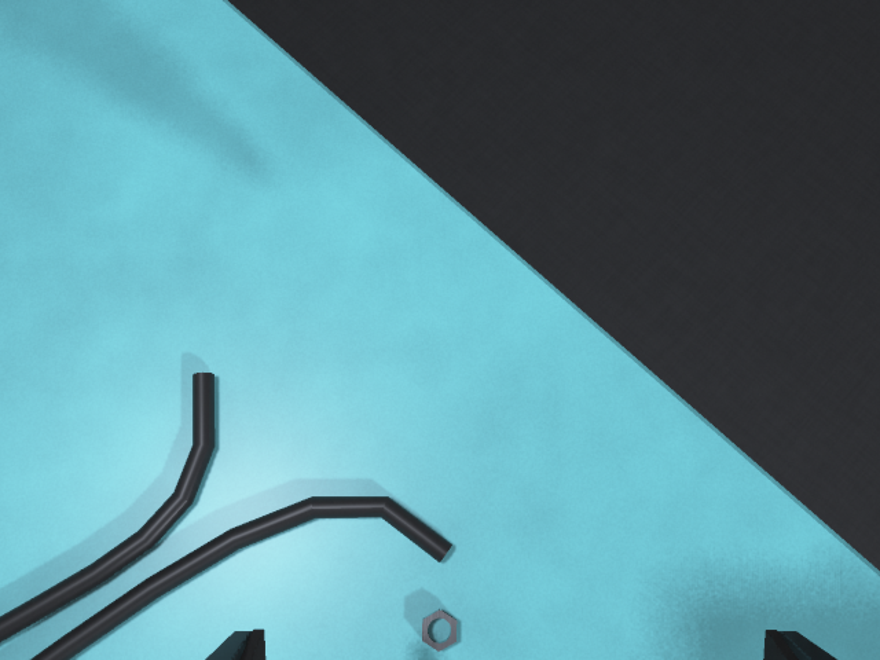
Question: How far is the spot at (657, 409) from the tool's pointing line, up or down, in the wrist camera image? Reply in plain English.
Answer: It's 0.3 inches up.

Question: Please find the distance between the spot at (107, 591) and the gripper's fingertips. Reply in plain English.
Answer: approx 5.8 inches

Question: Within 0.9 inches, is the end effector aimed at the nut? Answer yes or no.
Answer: no

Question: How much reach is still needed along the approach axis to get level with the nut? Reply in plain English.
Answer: The nut is 3.4 inches ahead.

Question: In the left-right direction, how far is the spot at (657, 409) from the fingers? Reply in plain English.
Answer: Probably 2.1 inches to the right.

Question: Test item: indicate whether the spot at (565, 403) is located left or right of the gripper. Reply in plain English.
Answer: I'm going with right.

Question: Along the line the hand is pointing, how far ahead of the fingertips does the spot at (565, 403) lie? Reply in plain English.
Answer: The spot at (565, 403): 4.7 inches.

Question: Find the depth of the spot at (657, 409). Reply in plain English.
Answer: About 10.0 inches from the camera.

